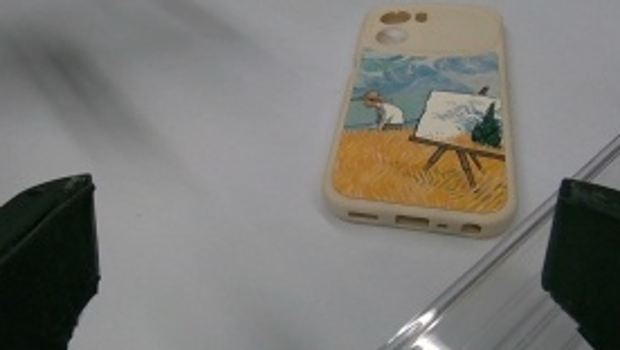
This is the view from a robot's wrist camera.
* **the surface at 248,117 vs the surface at 367,252 nearer:** the surface at 367,252
* **sensor-to-surface at 117,241 distance:** 218 millimetres
* **lens-to-surface at 156,223 distance:** 223 millimetres
* **viewer distance to the surface at 463,288:** 187 millimetres
